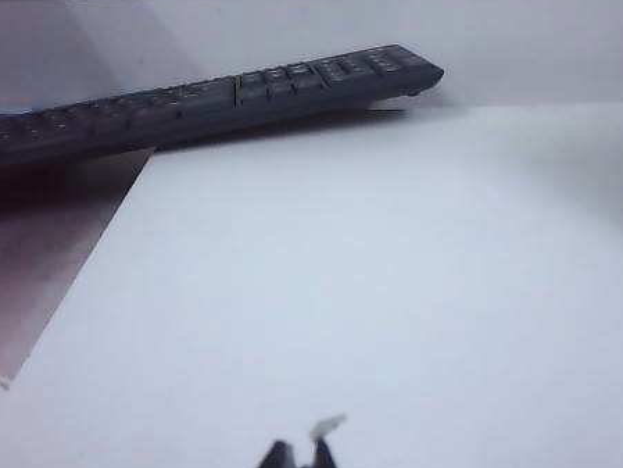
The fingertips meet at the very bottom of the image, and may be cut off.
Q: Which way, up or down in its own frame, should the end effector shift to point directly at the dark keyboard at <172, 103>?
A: down
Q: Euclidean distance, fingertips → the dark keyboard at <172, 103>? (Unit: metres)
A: around 0.395 m
